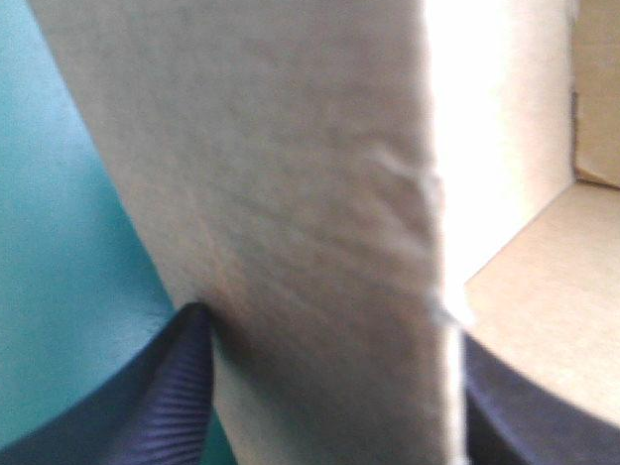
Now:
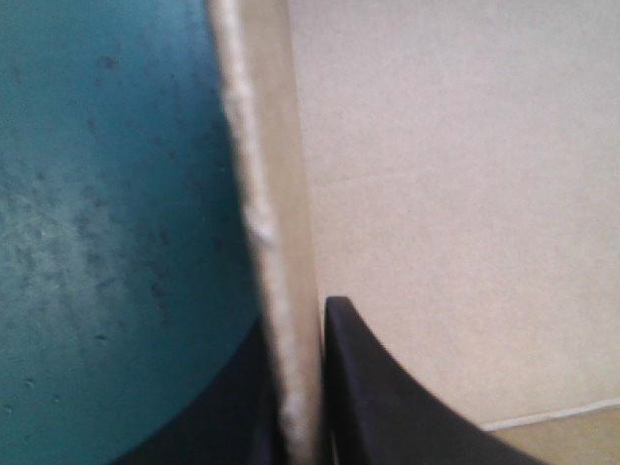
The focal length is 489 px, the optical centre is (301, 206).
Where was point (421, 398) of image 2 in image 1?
on the gripper
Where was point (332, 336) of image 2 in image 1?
on the gripper
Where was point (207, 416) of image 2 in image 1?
on the gripper
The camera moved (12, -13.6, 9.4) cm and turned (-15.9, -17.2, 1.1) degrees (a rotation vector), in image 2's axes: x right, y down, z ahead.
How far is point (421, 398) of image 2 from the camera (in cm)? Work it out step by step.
Match in image 1: it moves with the camera, so can't triangulate
Estimated depth: about 7.5 cm
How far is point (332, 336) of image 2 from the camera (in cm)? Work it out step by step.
Match in image 1: it moves with the camera, so can't triangulate
Estimated depth: about 9.7 cm
